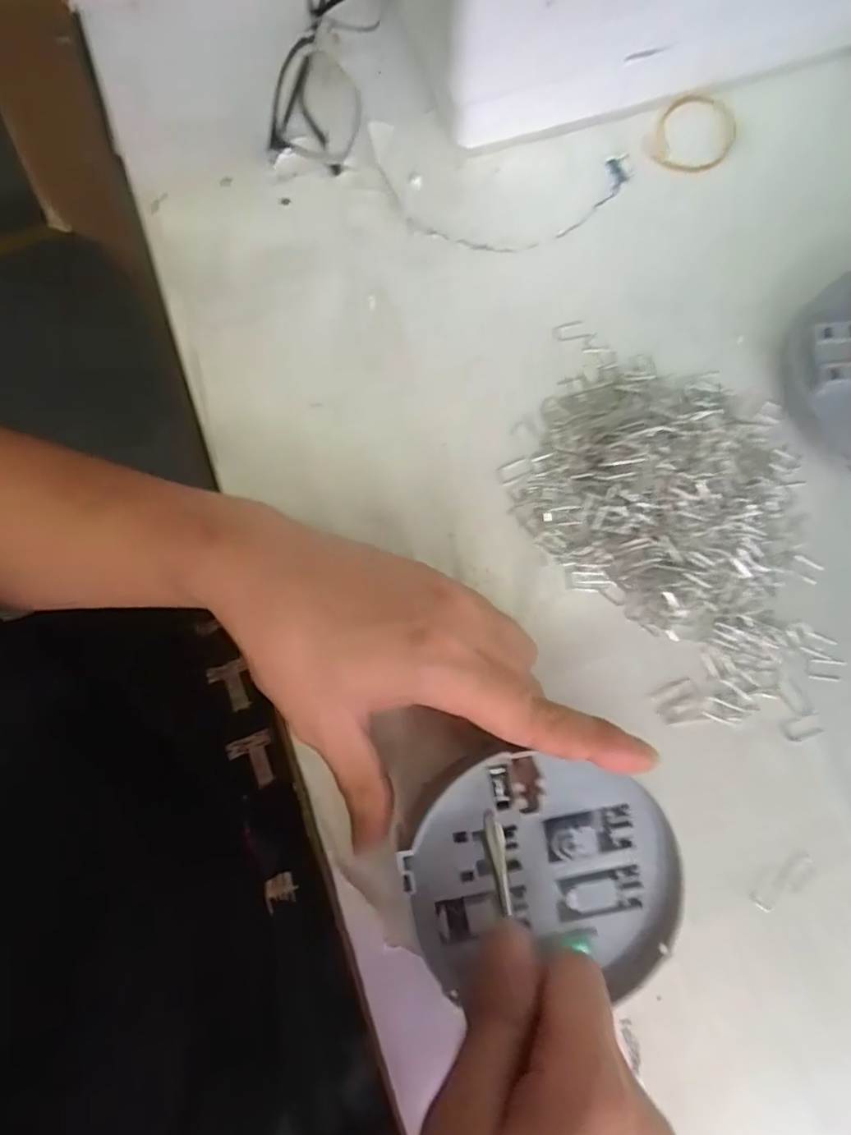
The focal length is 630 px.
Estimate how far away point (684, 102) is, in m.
0.332
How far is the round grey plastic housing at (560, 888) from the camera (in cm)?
24.4
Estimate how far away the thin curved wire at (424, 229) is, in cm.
32.6
